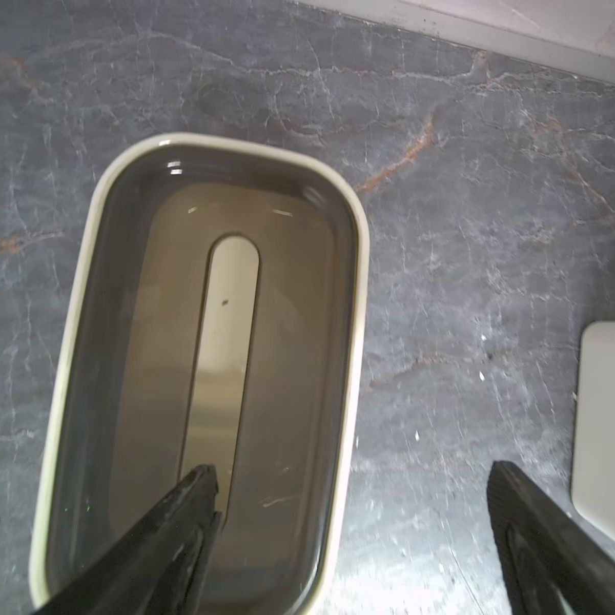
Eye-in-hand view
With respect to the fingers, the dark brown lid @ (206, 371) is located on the left.
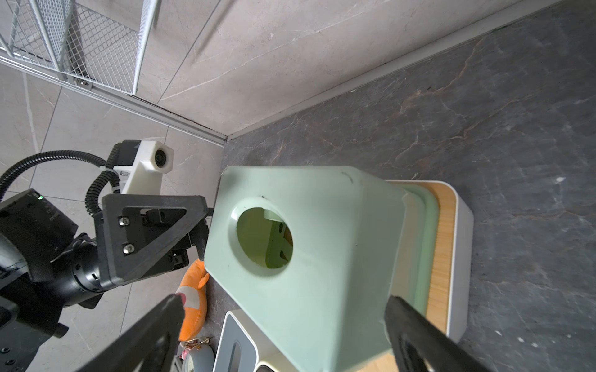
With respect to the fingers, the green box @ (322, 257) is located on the right.
